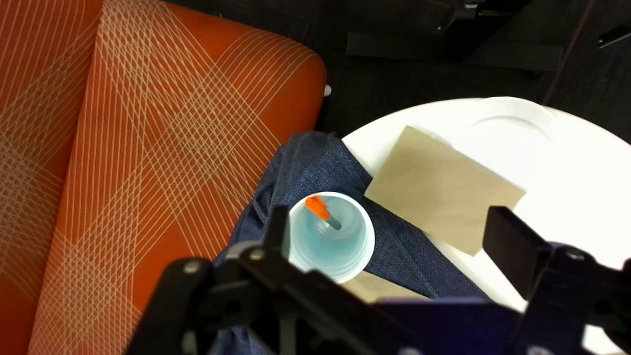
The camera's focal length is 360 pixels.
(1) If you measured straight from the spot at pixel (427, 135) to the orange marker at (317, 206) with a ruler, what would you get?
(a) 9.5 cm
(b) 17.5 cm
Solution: b
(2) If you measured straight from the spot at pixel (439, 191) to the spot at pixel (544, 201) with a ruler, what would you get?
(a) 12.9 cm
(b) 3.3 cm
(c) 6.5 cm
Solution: a
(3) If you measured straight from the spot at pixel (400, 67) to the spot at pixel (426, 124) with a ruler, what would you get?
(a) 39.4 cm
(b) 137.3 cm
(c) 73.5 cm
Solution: c
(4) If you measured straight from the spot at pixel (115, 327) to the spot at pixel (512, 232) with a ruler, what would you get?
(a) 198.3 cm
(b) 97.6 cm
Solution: b
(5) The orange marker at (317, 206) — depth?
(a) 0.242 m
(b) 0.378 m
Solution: b
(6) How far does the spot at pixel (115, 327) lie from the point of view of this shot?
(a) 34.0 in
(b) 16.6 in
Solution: a
